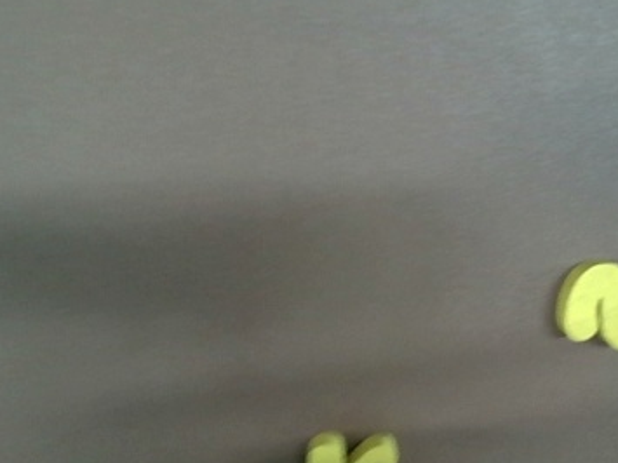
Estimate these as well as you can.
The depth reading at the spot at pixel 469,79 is 15.8 cm.
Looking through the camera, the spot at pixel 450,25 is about 15.6 cm away.
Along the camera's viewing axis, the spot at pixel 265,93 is 16.1 cm out.
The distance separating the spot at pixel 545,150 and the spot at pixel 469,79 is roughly 2.5 cm.
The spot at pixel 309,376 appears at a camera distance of 17.0 cm.
